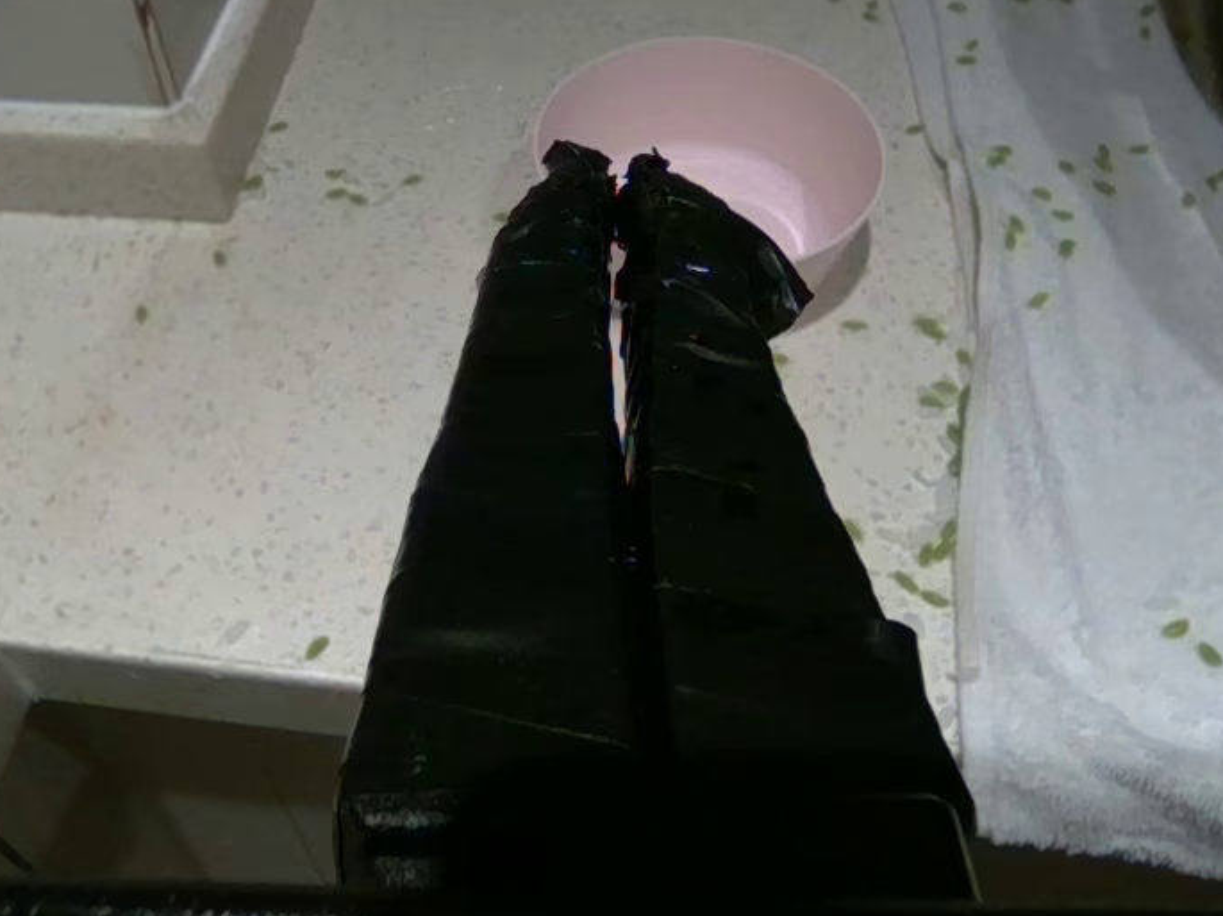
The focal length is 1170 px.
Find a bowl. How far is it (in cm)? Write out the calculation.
Pixel: (754, 125)
Edges: (580, 68), (873, 204)
Span in the image = √((873 − 580)² + (204 − 68)²) = 323 px
True span ≈ 10.5 cm
Distance = focal length × true span ÷ span in the image = 1170 × 10.5 ÷ 323 = 38.0 cm
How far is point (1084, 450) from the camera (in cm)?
33.7
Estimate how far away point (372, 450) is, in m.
0.339
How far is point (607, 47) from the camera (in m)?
0.456
